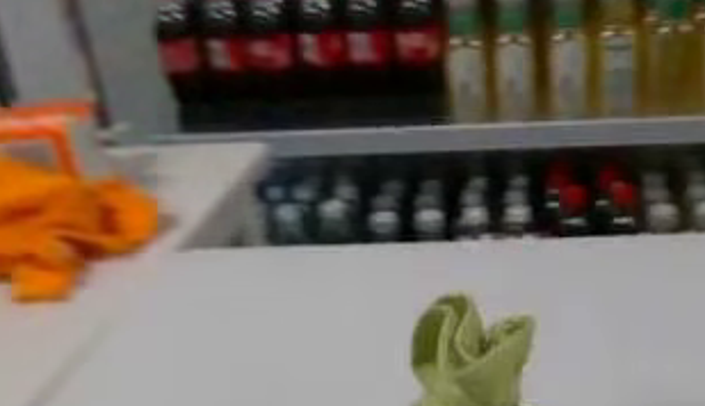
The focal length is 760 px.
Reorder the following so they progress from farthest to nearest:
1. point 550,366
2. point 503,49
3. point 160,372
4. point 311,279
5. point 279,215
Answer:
1. point 279,215
2. point 503,49
3. point 311,279
4. point 160,372
5. point 550,366

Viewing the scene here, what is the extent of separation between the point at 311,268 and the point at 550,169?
0.69 metres

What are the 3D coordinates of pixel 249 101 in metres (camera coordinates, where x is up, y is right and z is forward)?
(0.150, -0.149, 1.167)

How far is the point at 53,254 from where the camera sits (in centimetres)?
65.8

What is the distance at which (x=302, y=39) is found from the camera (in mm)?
1106

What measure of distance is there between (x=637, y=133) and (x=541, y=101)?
145mm

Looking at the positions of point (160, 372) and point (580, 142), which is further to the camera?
point (580, 142)

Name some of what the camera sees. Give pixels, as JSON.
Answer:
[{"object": "tuft", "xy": [473, 359]}]

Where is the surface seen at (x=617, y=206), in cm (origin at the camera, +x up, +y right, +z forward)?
(-0.5, 39.8, 109.1)

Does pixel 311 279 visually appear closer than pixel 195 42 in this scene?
Yes

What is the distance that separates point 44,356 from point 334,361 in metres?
0.21

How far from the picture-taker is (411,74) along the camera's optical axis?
109.8 centimetres

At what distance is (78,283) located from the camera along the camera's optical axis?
64.6 centimetres

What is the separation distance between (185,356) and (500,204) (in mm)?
771

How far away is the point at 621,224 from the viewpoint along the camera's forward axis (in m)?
1.09

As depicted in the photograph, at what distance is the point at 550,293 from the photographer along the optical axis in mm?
530

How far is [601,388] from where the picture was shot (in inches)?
16.82

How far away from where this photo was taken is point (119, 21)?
46.52 inches
